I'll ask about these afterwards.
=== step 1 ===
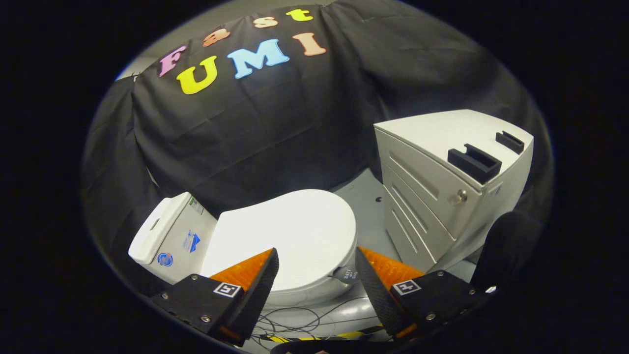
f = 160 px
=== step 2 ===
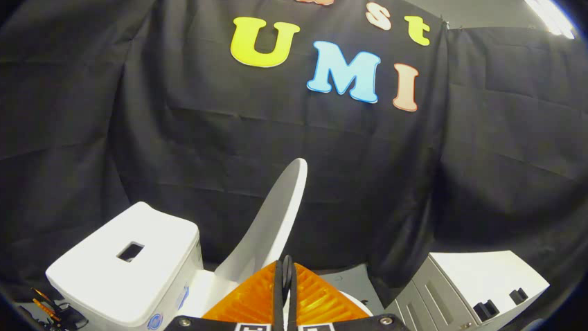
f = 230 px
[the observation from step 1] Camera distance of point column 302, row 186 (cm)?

119.4

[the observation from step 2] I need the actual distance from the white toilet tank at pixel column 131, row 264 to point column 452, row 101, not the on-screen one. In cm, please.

155.7

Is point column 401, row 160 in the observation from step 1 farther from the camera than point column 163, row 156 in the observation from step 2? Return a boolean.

False

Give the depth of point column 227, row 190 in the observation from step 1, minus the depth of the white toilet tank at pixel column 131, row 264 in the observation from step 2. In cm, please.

74.2

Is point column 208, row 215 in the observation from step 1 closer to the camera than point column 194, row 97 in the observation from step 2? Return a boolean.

True

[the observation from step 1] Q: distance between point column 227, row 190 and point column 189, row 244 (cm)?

76.5

